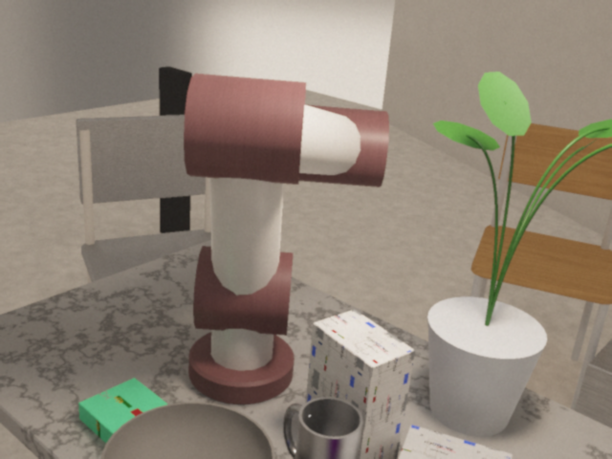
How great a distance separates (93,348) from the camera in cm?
100.3

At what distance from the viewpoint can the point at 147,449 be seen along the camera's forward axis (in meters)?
0.80

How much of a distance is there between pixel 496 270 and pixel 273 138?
1.094ft

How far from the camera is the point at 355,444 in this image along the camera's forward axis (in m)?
0.72

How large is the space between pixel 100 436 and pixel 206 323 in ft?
0.59

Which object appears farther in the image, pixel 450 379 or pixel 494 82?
pixel 450 379

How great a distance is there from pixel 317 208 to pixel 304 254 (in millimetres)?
599

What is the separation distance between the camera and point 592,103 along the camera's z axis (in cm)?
376.6

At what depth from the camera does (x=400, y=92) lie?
5464mm

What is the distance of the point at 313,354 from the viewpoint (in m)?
0.82

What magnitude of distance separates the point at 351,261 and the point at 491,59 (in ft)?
6.49

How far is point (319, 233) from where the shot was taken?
3.52 m

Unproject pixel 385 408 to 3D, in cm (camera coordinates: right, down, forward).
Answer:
(8.9, 19.9, 77.8)

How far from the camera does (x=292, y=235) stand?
3472mm

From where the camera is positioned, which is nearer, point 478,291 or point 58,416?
point 58,416

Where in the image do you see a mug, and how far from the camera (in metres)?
(325,423), 0.773 metres

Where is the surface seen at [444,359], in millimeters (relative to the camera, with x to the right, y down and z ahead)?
(169, 159, 859)

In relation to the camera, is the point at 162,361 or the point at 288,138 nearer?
the point at 288,138
